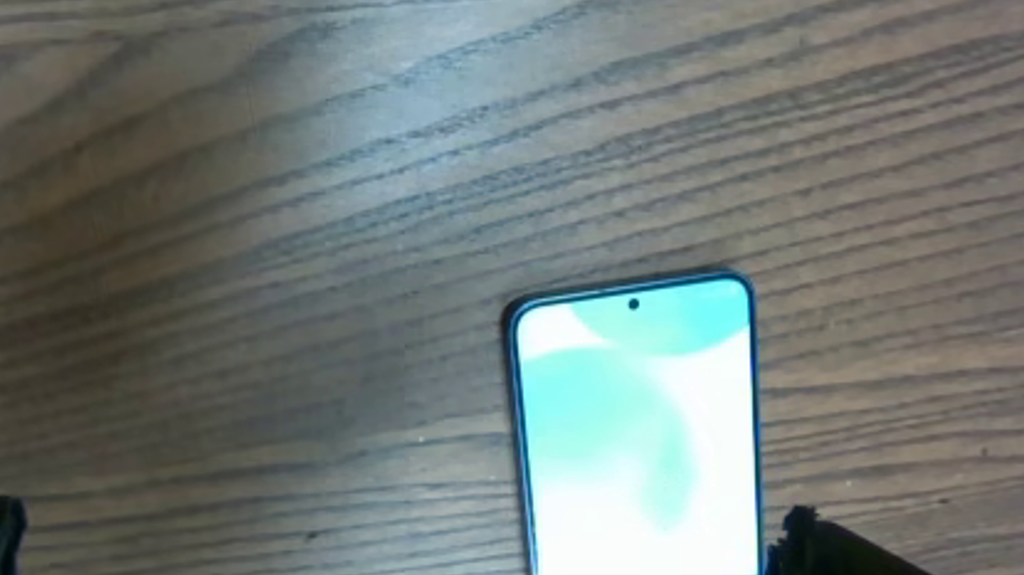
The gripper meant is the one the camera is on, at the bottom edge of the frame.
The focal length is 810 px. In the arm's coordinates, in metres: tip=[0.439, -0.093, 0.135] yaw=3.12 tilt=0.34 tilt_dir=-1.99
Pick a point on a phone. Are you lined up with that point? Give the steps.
Phone: pixel (632, 354)
Where the gripper would land: (337, 316)
Gap right in the picture ≈ 0.086 m
Gap up in the picture ≈ -0.010 m
Picture right, in the arm's axes = (cos(yaw), sin(yaw)) = (cos(3.12), sin(3.12)) = (-1.000, 0.022)
Picture up, in the arm's axes = (-sin(yaw), cos(yaw)) = (-0.022, -1.000)
Move = gap right * picture right + gap up * picture up = 0.086 * (-1.000, 0.022) + (-0.010) * (-0.022, -1.000) = (-0.086, 0.012) m
Target = tip + move = (0.439, -0.093) + (-0.086, 0.012) = (0.353, -0.081) m
Distance to move = sqrt((-0.086)^2 + 0.012^2) = 0.087 m
Lined up (within 0.02 m)? 0.087 >= 0.02, so no
